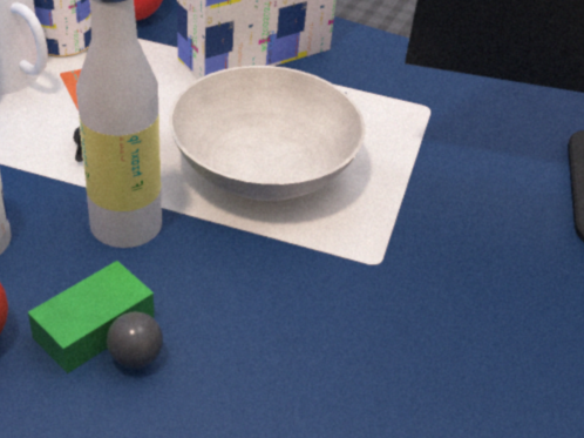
Operator: Can you tell me whether the bottle @ column 119, row 115 or the bowl @ column 266, row 130 is closer to the camera?
Robot: bottle
Operator: How far is the block @ column 88, row 315 from where the picture was taken (cm)? No need to be exact. Number only.
Robot: 63
Operator: What is the distance between the camera and the ball @ column 135, row 339 (cm)? No need to be exact. Number only.
Robot: 61
Operator: Please give distance of the bottle @ column 119, row 115 from the surface at column 300, row 74. Give it in cm. No need to be exact. Number only.
Robot: 25
Operator: Estimate how far from the lens the surface at column 324, row 101 is. Give it in cm. No need to be exact. Number only.
Robot: 83
